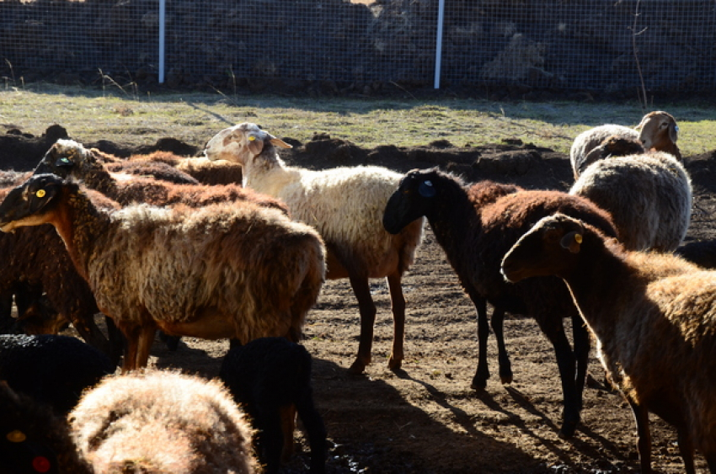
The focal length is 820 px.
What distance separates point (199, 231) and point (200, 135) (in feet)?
29.7

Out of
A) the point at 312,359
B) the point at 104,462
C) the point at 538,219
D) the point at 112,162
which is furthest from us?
the point at 112,162

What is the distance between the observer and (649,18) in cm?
2208

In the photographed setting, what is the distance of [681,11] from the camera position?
22016 millimetres

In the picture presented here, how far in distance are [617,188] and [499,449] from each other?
3119 millimetres

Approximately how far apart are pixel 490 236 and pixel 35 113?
1201 centimetres

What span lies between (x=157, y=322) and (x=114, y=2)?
1735 cm

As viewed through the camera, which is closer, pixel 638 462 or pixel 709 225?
pixel 638 462

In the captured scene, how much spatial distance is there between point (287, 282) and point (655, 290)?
2.51 metres

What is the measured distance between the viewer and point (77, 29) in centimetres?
2109

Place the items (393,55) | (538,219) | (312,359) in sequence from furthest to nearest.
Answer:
(393,55), (312,359), (538,219)

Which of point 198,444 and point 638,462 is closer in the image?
point 198,444

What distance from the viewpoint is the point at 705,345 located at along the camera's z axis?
180 inches

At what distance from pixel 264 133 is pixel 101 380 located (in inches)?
213

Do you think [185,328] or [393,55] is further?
[393,55]

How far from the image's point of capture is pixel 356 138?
15109 mm

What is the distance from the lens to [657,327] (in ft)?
16.2

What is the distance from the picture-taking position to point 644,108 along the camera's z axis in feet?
61.3

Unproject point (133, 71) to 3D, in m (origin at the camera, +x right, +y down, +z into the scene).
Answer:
(-5.57, -4.12, 20.25)

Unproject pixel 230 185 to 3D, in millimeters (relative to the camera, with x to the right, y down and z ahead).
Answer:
(-1221, -492, 7809)

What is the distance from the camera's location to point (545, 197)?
6.57 meters

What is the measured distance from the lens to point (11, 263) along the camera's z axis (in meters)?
7.23

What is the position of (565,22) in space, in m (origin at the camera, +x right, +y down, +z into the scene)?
(5.59, -5.78, 21.97)
